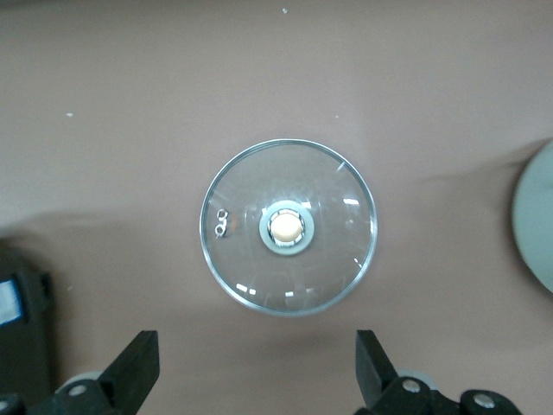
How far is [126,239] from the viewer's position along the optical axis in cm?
46.5

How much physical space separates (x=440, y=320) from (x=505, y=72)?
13.96 inches

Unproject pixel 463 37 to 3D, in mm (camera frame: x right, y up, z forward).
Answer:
(258, 243, 465)

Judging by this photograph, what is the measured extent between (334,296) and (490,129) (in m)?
0.315

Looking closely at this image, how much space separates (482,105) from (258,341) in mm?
448

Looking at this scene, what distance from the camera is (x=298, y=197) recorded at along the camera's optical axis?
0.461 metres

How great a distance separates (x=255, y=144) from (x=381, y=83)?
196 mm

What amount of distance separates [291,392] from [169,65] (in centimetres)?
48.6

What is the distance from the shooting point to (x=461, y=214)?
0.455 metres

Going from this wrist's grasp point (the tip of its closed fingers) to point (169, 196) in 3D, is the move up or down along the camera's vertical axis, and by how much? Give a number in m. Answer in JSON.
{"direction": "up", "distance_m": 0.083}

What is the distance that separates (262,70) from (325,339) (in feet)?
1.254

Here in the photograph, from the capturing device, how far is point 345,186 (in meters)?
0.461

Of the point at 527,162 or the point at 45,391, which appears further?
the point at 527,162

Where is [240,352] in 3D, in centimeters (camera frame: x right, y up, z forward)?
(-5.3, -19.2, 45.5)

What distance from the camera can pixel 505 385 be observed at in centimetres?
44.3

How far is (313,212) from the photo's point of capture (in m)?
0.461

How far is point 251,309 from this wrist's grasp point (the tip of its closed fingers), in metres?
0.303

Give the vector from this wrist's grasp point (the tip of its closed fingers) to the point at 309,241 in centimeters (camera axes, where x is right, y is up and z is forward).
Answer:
(5.2, 2.1, 29.5)

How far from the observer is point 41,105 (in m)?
0.477

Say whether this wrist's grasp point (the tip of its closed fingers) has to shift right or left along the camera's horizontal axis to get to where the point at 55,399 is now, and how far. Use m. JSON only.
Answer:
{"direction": "left", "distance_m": 0.057}

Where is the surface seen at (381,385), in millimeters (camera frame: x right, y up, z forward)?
(35, -59, 113)

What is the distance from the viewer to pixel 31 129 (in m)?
0.476

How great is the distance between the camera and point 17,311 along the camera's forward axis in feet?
1.256
